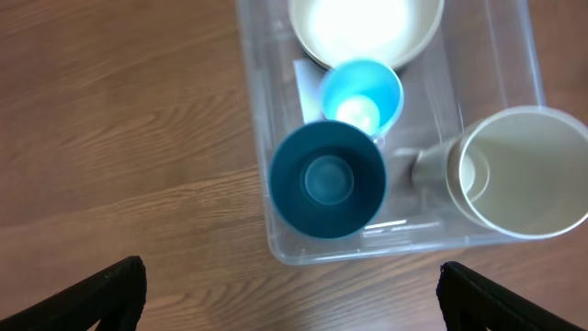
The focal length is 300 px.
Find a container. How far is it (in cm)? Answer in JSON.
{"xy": [472, 76], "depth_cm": 40.5}
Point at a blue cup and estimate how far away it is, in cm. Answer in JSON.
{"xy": [327, 169], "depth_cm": 29.8}
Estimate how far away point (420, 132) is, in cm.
41.2
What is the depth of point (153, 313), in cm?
46.0
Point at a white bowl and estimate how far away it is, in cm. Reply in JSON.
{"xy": [380, 30], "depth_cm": 38.7}
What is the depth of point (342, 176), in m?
0.295
